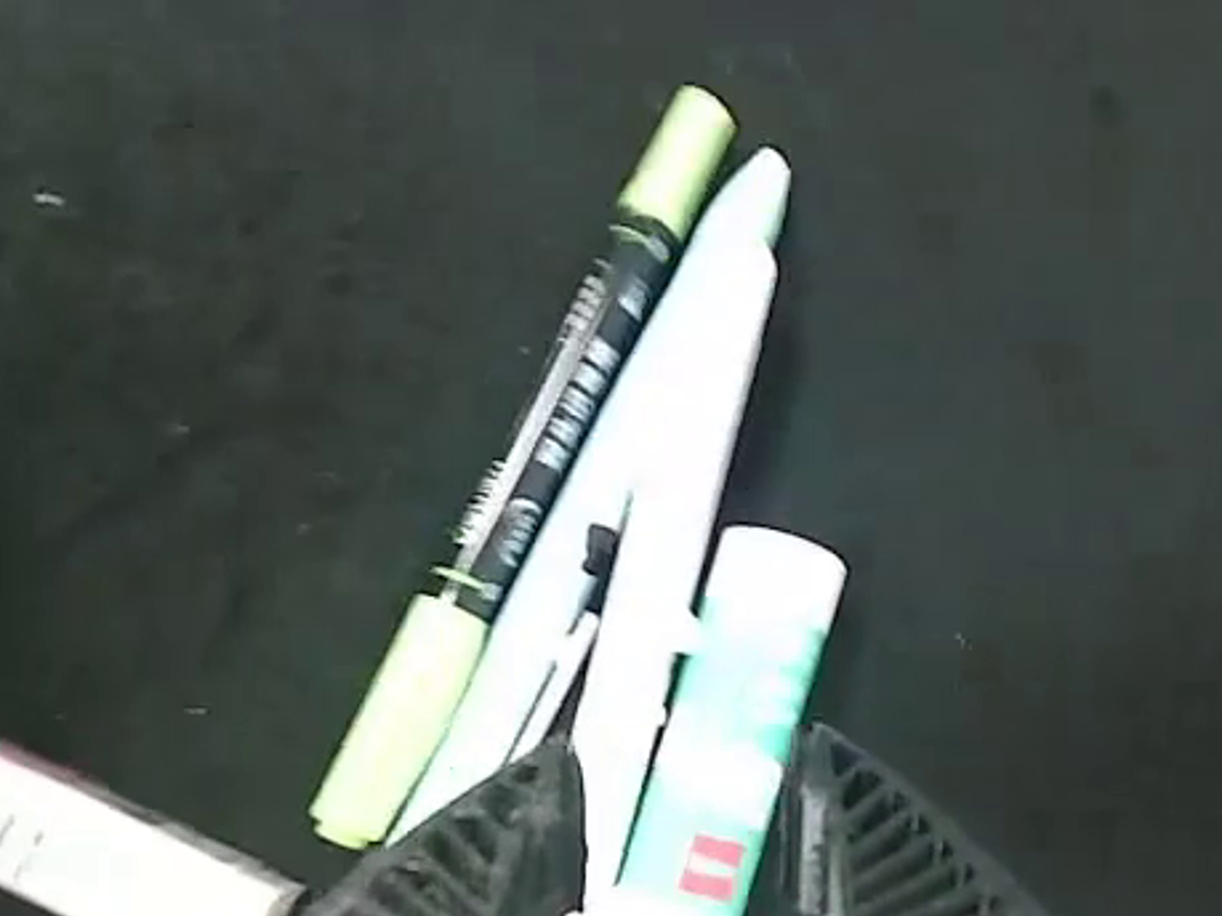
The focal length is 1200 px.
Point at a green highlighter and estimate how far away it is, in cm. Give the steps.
Location: (419, 685)
Edge pixels: (340, 843), (713, 97)
Size in the image = sqrt((713 - 340)^2 + (843 - 97)^2) = 834 px
Real size ≈ 13.8 cm
Depth = focal length * real size / size in the image = 1200 * 13.8 / 834 = 19.9 cm
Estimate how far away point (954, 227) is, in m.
0.213
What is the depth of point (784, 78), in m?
0.217
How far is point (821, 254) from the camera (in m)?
0.212
